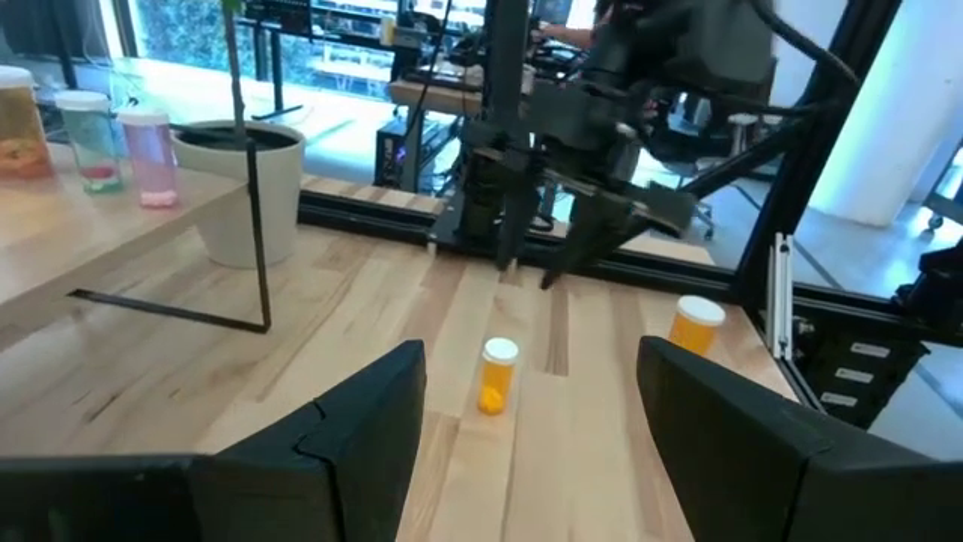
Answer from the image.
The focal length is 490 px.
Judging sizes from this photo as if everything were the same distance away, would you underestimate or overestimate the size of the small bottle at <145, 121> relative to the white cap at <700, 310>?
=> Overestimate
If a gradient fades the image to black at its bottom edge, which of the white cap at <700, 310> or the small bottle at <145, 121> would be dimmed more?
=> The white cap
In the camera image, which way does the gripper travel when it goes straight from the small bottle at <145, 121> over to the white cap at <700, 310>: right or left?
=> Right
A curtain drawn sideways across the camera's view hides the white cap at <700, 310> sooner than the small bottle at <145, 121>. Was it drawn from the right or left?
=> Right
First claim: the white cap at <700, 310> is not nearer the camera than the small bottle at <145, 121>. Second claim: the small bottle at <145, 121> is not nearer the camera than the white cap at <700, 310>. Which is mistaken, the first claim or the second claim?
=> The second claim
